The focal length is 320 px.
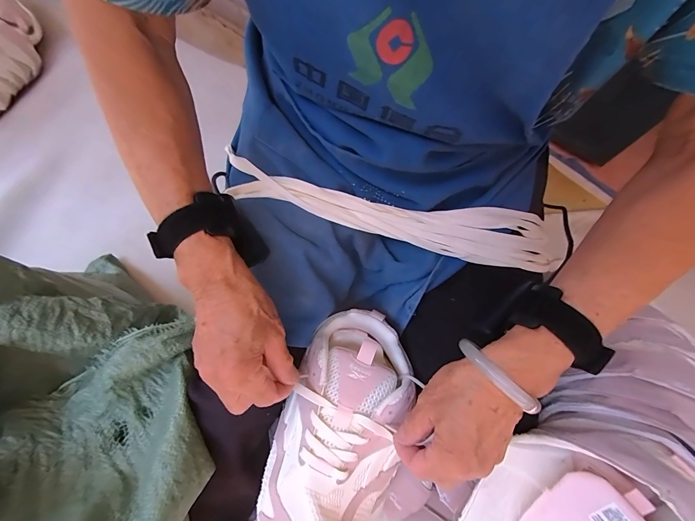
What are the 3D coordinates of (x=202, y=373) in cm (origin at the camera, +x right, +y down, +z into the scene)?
(-11.1, 8.6, 24.9)

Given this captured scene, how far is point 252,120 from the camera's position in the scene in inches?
13.55

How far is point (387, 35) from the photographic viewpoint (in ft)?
0.688

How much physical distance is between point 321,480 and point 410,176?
300 mm

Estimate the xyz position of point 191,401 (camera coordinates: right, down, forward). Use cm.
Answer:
(-17.0, 15.3, 35.3)

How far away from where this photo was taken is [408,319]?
0.365 m

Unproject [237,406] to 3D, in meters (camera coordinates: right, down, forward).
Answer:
(-0.091, 0.120, 0.267)

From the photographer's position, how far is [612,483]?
28.2cm

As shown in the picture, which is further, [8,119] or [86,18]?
[8,119]

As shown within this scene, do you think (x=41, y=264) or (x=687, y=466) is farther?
(x=41, y=264)

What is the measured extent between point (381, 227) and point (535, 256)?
0.167 m

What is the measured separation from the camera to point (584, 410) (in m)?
0.280

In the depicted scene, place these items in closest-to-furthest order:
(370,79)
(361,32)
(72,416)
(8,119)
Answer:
(361,32) < (370,79) < (72,416) < (8,119)

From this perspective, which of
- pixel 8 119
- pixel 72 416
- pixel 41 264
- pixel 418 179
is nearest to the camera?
pixel 418 179

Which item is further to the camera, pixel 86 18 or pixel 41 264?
pixel 41 264

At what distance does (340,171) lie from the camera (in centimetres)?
34.2

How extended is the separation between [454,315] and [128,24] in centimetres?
35.5

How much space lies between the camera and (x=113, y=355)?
38.3cm

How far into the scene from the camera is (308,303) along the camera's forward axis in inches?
13.06

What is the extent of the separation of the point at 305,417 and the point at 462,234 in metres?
0.238

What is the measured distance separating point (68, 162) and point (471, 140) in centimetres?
96.3

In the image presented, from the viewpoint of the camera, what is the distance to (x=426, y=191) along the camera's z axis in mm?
343

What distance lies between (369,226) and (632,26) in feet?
0.769
